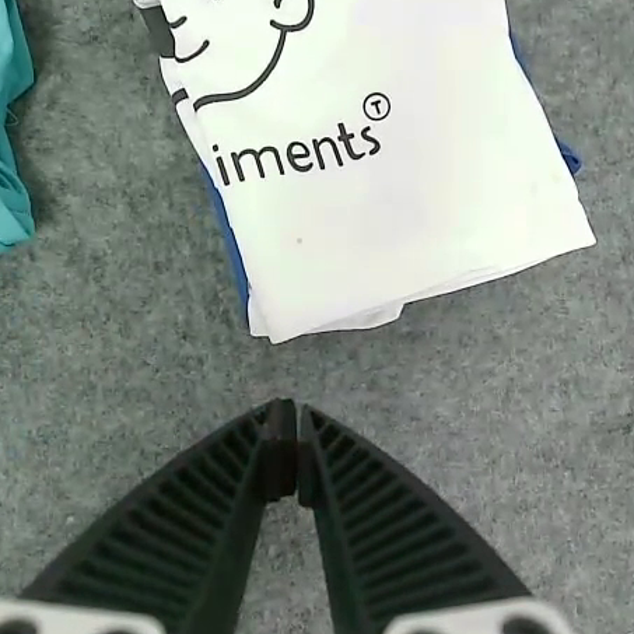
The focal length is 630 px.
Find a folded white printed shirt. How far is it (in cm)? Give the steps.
Location: (407, 219)
Endpoints: (207, 171), (516, 61)
Size in the image = sqrt((516 - 207)**2 + (171 - 61)**2) = 328 px
Actual size ~ 13.9 cm
Distance from the camera = focal length * actual size / size in the image = 630 * 13.9 / 328 = 26.7 cm
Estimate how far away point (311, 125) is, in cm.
26.8
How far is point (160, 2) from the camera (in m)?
0.25
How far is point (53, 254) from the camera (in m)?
0.27
